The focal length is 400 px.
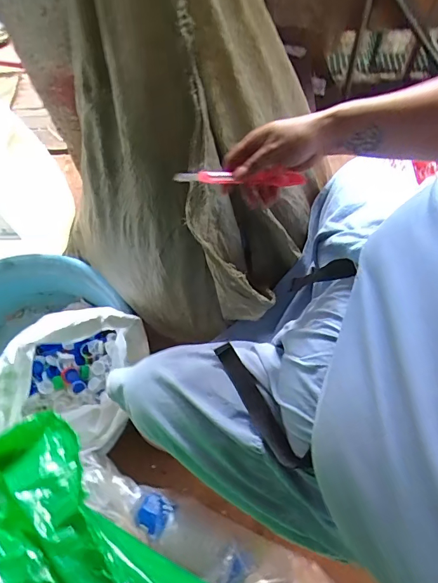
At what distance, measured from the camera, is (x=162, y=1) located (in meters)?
0.71

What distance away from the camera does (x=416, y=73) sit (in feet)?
7.66

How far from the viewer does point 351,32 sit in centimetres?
212.8

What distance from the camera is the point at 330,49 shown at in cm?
220.1

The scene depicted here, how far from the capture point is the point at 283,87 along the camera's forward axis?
68.2 cm

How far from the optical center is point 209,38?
1.779 ft

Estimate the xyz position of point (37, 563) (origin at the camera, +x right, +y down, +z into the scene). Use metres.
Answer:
(-0.139, 0.208, 0.310)

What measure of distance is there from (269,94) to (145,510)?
0.70m

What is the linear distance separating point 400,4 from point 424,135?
2.04 meters

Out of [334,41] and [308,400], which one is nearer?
[308,400]

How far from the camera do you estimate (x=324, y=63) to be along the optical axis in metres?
2.24

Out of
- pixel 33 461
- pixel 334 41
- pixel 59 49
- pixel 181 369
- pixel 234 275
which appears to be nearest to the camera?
pixel 33 461

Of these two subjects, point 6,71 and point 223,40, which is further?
point 6,71

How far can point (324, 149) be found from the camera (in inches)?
17.80

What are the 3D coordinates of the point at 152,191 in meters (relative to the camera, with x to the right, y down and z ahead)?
(-0.114, -0.170, 0.690)

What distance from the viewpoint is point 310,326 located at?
0.46 metres

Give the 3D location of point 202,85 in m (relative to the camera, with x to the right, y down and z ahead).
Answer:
(-0.024, -0.297, 0.582)

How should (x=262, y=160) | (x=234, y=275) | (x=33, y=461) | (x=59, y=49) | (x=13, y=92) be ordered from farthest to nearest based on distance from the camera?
(x=13, y=92) > (x=59, y=49) > (x=234, y=275) > (x=262, y=160) > (x=33, y=461)

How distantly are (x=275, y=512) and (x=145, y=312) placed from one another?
1.699ft

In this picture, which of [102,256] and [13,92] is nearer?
[102,256]

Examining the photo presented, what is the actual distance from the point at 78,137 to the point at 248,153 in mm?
738

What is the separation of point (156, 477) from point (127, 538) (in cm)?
45.5

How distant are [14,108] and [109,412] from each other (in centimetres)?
133.4
